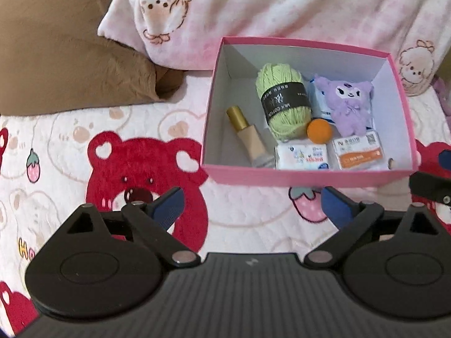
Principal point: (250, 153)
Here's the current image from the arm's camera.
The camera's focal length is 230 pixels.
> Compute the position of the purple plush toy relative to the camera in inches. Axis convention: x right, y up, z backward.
(6.2, 2.2, -13.4)
